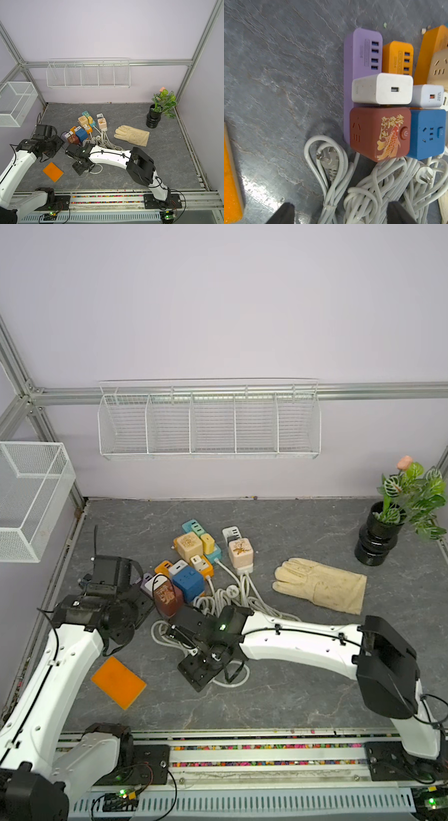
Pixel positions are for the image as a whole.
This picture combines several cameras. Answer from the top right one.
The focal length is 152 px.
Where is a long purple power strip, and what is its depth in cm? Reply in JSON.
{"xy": [361, 58], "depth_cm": 21.4}
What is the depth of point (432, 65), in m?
0.254
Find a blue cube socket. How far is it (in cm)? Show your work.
Pixel: (426, 133)
Edge pixels: (425, 158), (427, 110)
Size in the image = √((427 − 425)² + (158 − 110)²) = 48 px
True size ≈ 5.9 cm
Distance = focal length × true size ÷ size in the image = 152 × 5.9 ÷ 48 = 18.7 cm
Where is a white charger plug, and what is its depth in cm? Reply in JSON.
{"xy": [382, 89], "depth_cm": 16.5}
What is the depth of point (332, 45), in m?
0.227
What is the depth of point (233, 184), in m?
0.186
